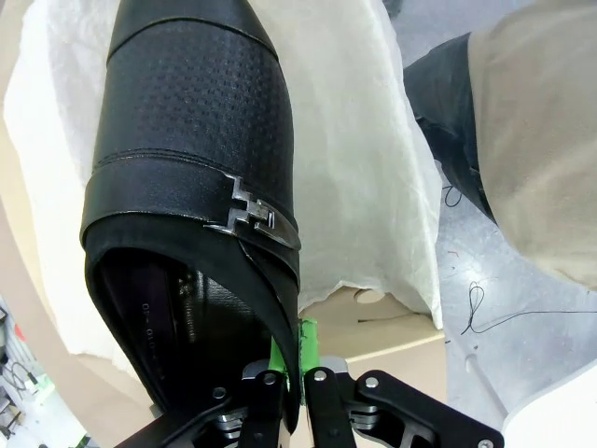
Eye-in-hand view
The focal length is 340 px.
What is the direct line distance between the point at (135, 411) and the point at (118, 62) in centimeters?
47.3 centimeters
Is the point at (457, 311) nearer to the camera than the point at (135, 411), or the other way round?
the point at (135, 411)
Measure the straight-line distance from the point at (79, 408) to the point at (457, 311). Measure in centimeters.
134.0 centimeters
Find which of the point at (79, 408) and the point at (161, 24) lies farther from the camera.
the point at (79, 408)
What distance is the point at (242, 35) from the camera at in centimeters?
12.3 centimeters
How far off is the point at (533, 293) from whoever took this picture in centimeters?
125.4 centimeters
